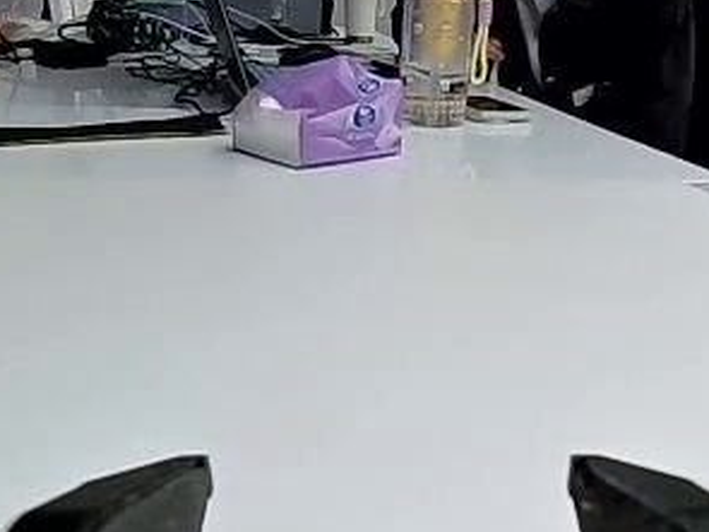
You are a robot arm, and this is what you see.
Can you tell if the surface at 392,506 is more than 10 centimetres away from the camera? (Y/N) Y
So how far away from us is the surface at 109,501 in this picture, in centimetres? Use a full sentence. From where the picture was taken, the surface at 109,501 is about 7.6 centimetres away.
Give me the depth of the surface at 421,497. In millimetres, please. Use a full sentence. The surface at 421,497 appears at a camera distance of 211 millimetres.
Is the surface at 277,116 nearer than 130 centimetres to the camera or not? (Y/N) Y
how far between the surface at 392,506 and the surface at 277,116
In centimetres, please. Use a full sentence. Going straight from the surface at 392,506 to the surface at 277,116 covers 44.9 centimetres.
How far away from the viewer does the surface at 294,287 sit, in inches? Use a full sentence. Relative to the camera, the surface at 294,287 sits at a depth of 14.6 inches.
